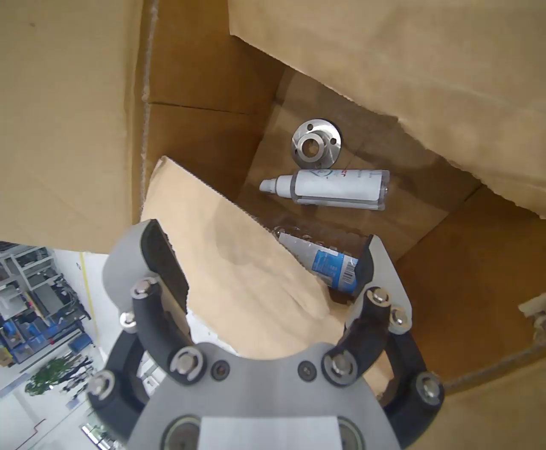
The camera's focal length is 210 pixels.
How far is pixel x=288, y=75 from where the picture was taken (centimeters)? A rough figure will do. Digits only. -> 21
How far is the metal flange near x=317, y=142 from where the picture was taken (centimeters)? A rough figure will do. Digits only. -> 21
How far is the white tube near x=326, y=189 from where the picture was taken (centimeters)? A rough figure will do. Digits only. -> 21
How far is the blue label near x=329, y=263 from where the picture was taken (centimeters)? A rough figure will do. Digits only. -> 21
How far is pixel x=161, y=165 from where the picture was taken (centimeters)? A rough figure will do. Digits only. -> 16
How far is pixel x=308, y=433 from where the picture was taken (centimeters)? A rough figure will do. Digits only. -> 4
